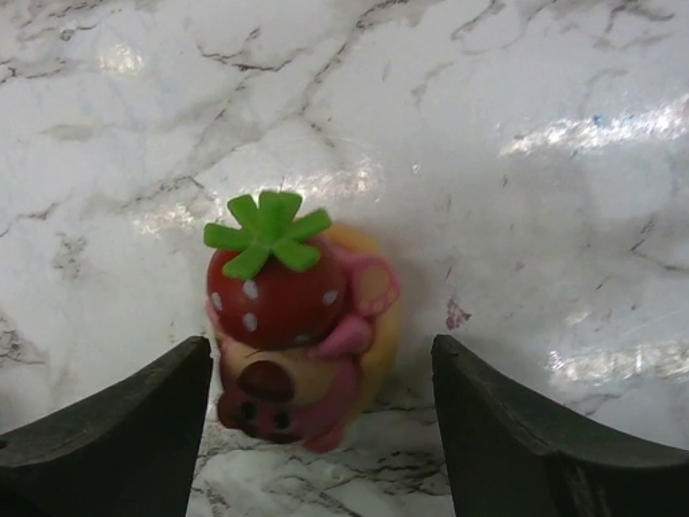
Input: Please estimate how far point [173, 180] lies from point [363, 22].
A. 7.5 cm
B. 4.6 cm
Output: A
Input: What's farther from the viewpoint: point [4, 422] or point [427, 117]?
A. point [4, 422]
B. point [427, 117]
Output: A
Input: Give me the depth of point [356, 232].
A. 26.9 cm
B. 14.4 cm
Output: B
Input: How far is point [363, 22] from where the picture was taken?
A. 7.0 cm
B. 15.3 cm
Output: B
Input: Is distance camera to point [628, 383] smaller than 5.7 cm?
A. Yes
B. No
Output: B
